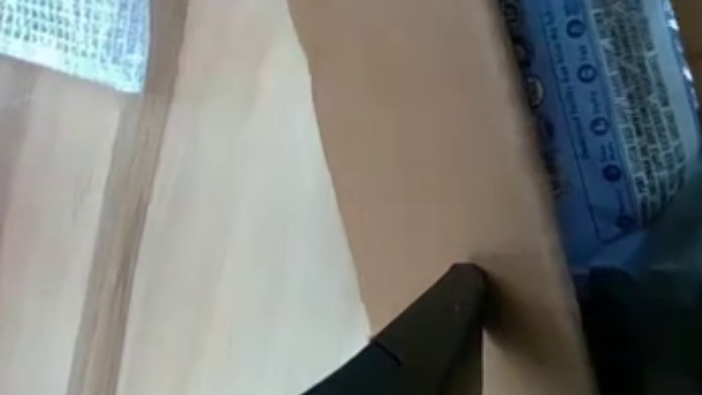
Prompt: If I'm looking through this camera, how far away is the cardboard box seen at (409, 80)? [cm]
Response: 11.5 centimetres

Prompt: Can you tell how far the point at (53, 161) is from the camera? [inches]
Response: 7.7 inches

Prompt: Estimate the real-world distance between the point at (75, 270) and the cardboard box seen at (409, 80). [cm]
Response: 12.4 centimetres

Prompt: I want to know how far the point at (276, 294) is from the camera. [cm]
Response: 18.5 centimetres

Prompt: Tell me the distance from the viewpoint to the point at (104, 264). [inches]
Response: 7.7 inches

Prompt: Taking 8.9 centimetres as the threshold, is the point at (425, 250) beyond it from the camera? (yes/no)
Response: Yes

